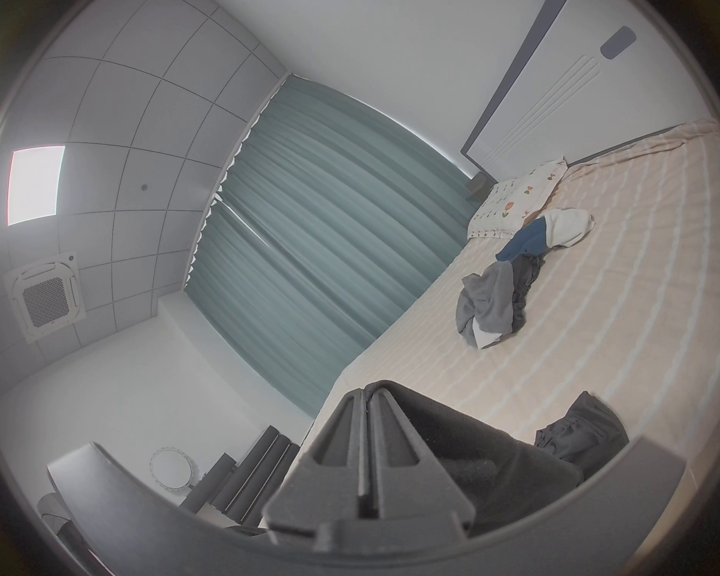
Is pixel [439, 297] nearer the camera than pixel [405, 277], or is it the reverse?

Pixel [439, 297].

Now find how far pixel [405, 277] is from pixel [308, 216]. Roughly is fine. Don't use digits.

One hundred seven centimetres.

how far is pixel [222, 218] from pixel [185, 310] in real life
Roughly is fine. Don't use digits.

One hundred fifty-one centimetres.

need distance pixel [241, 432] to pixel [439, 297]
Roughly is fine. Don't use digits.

Two hundred seventy-four centimetres.

